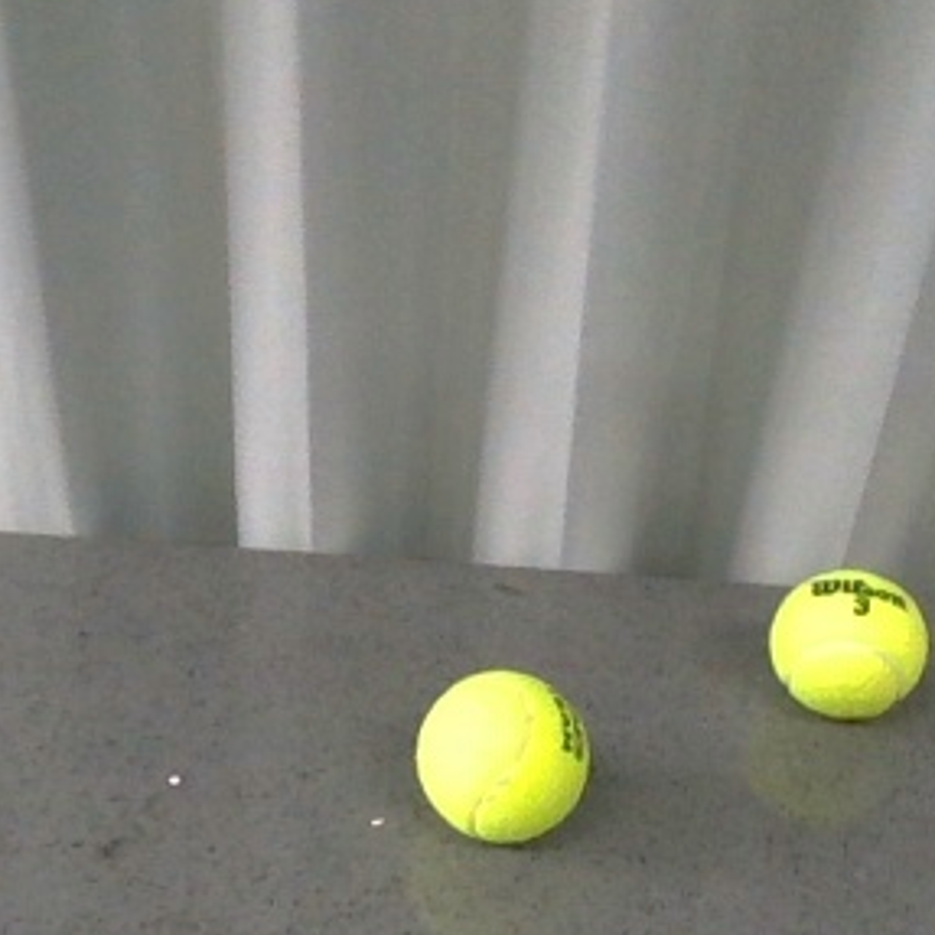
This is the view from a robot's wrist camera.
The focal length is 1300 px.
1. Suppose you trimmed away the right half of the picture. Would most of the plain yellow ball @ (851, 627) remain? Answer in JSON.
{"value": "no"}
2. If I flick the plain yellow ball sideways toward whichever left-or-right border of the image is farthest, does it go left or right? Answer in JSON.
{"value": "left"}
